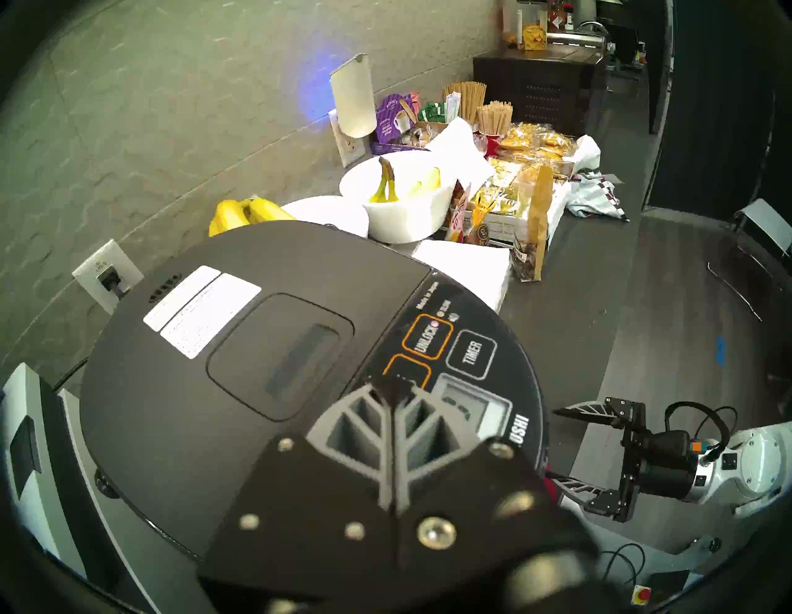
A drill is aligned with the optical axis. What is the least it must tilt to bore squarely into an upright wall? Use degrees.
48 deg

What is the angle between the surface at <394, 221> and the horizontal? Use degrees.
78 deg

